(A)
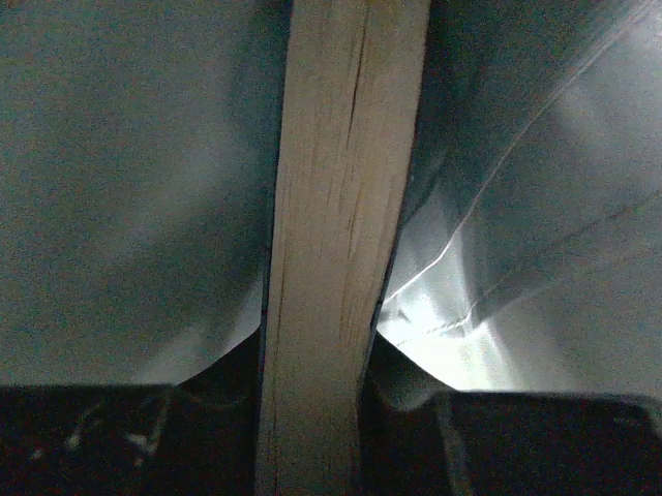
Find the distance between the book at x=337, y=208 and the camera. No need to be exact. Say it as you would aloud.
Seven centimetres
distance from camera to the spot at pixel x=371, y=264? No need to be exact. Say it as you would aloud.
Eight centimetres
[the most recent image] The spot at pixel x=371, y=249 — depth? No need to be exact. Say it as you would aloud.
Eight centimetres
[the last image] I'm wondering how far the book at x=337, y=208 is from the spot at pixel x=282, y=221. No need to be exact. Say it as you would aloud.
One centimetre
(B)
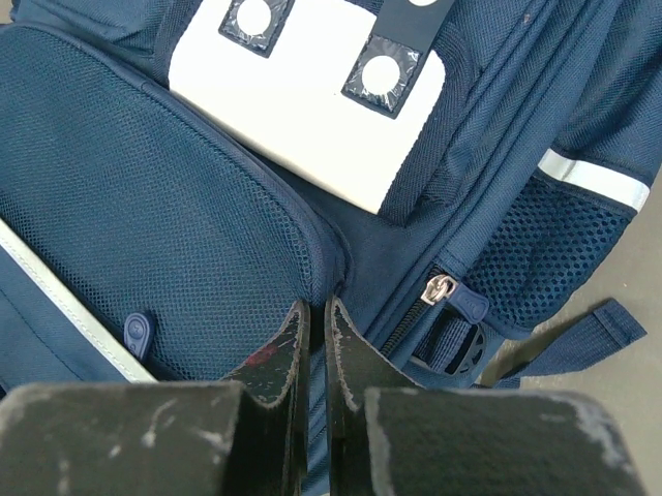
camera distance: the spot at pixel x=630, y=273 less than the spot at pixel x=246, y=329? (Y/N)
N
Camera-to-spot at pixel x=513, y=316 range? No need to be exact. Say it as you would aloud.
Eighteen centimetres
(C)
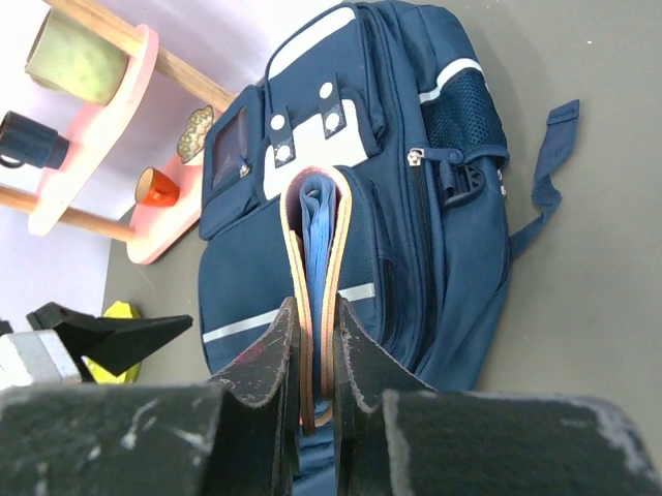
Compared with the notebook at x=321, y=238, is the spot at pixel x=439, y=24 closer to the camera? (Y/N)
N
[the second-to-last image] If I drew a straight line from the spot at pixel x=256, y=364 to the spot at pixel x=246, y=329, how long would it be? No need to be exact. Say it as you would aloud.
Seven centimetres
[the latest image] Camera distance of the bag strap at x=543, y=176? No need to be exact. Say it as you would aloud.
Thirty-one centimetres
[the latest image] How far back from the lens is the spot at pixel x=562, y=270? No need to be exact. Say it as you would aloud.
Twenty-nine centimetres
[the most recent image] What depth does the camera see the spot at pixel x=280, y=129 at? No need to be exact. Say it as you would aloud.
Thirty-eight centimetres
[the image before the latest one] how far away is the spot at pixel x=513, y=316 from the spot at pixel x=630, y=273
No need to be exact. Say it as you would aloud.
Eleven centimetres
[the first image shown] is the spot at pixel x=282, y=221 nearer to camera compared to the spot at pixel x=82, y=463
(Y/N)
N
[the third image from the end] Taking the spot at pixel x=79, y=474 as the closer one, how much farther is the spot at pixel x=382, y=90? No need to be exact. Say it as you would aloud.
Four centimetres
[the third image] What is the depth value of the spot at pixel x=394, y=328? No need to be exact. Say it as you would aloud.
Twenty-seven centimetres
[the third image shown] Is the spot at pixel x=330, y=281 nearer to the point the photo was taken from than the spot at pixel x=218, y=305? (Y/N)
Y
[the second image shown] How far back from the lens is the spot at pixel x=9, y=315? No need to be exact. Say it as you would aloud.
Nineteen centimetres
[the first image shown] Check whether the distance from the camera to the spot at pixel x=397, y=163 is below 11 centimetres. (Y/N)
Y
